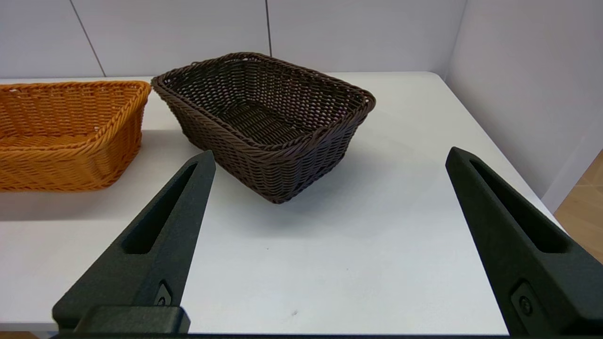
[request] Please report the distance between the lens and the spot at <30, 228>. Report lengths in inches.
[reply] 14.4 in.
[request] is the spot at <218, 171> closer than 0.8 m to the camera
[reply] Yes.
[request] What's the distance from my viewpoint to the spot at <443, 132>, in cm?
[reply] 50.8 cm.
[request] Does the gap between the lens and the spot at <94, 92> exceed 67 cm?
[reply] No.
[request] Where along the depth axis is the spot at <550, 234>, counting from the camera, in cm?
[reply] 8.3 cm.
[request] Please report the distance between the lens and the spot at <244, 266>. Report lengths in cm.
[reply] 31.7 cm.
